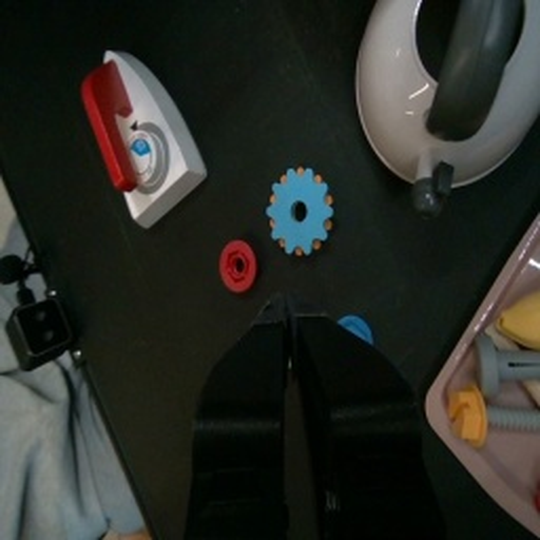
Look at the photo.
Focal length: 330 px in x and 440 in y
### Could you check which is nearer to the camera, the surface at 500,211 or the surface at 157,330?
the surface at 500,211

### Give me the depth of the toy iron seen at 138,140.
26.5 cm

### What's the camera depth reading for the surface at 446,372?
24.1 cm

